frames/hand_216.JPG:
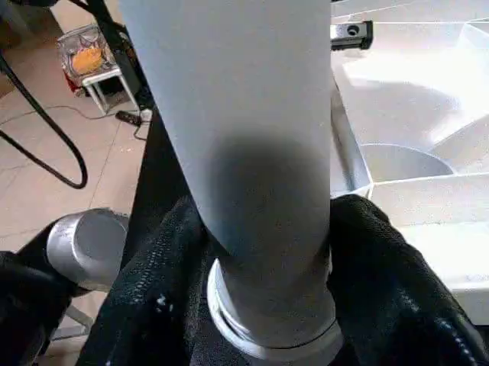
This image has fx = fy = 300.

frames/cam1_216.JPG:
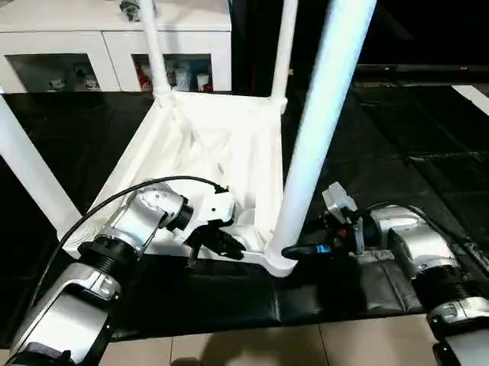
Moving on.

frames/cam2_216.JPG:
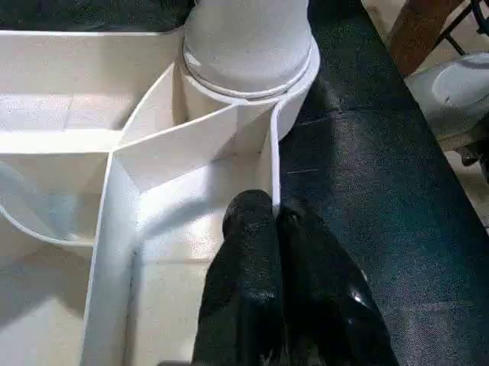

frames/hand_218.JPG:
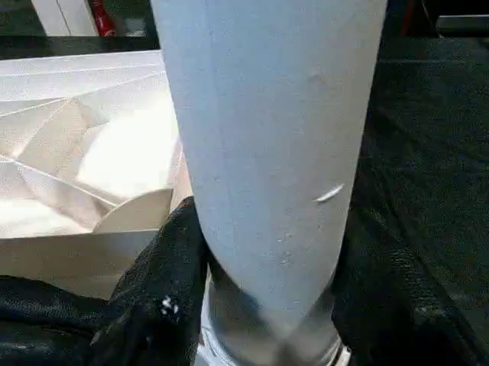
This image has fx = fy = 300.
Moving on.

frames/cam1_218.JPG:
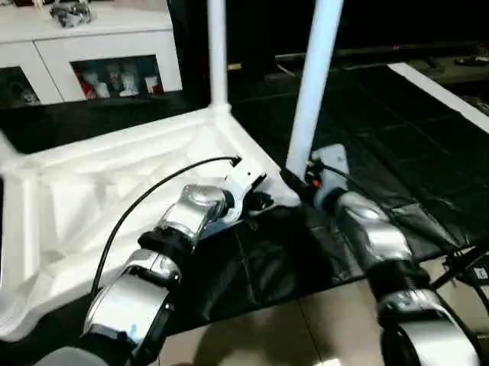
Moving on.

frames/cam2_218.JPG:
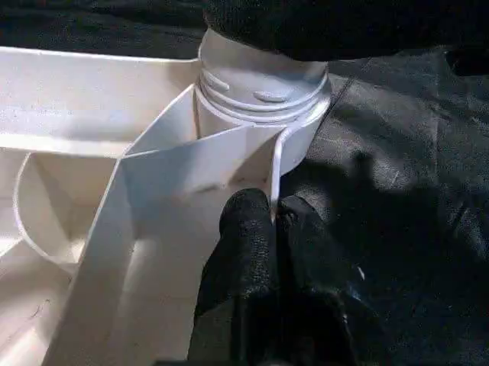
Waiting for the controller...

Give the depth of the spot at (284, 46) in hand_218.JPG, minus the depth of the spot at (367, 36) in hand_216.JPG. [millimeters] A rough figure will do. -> -175 millimeters
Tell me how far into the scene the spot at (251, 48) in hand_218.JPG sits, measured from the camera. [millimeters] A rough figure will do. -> ~46 millimeters
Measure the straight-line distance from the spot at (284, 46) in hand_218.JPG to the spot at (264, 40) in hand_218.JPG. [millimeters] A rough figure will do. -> ~3 millimeters
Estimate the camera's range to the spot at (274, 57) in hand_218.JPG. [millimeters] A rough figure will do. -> ~47 millimeters
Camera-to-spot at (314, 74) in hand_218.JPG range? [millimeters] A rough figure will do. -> ~49 millimeters
